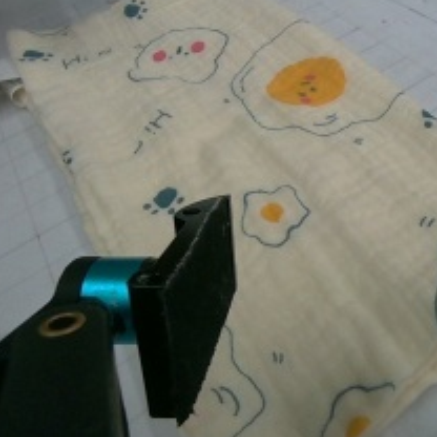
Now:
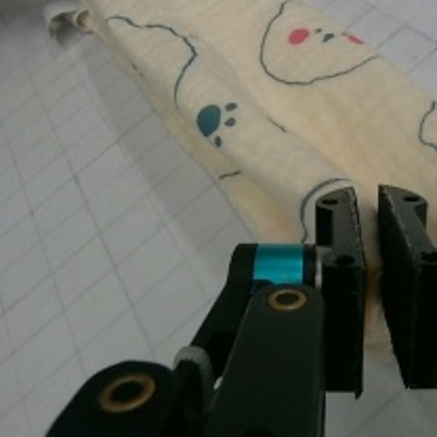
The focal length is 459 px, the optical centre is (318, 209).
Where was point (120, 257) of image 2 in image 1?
hidden
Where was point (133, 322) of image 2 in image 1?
hidden
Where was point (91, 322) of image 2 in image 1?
hidden
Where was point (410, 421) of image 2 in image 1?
out of view
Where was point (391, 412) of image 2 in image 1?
out of view
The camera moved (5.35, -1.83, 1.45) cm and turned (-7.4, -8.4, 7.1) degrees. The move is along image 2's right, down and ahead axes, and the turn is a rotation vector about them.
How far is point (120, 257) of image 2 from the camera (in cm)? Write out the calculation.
Match in image 1: hidden, so can't triangulate
Depth: about 16.7 cm
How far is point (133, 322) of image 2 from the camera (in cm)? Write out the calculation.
Match in image 1: hidden, so can't triangulate
Depth: about 15.1 cm
